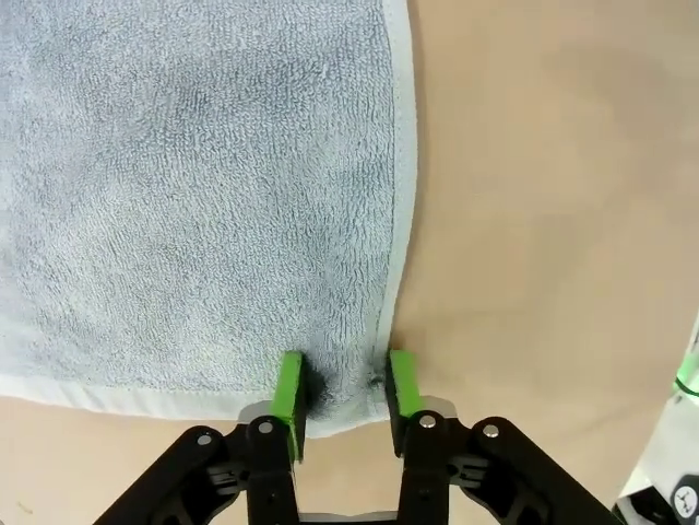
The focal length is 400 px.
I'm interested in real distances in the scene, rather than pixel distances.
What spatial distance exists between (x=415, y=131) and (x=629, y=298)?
0.399ft

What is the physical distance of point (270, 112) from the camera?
0.404ft

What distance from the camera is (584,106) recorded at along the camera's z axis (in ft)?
0.393

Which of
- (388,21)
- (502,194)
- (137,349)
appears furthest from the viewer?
(137,349)

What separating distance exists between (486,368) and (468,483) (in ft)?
0.225

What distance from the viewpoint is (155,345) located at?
0.155 meters

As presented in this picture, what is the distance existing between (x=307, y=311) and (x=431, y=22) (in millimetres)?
113

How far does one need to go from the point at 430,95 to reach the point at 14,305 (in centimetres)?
21.3

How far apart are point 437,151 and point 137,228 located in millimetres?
114

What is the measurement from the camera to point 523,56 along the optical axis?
4.52 inches

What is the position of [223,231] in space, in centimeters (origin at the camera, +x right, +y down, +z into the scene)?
(-4.5, -1.4, 13.8)

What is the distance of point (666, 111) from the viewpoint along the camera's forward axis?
11.7cm

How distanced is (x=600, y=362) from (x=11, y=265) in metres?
0.286

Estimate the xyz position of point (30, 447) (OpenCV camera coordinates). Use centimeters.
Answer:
(-21.9, 12.3, 18.9)

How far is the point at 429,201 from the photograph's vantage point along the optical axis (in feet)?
0.439

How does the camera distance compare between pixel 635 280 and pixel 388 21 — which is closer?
pixel 388 21

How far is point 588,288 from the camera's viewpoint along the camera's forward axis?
145 mm

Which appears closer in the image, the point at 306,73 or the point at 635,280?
the point at 306,73

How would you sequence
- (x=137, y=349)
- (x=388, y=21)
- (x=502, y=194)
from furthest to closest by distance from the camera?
(x=137, y=349)
(x=502, y=194)
(x=388, y=21)

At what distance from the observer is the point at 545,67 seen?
0.379 ft

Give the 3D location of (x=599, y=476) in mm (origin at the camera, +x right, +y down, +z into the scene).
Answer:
(159, 129, 189)

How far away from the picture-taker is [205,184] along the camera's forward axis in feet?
0.433

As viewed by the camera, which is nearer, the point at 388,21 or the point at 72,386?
the point at 388,21
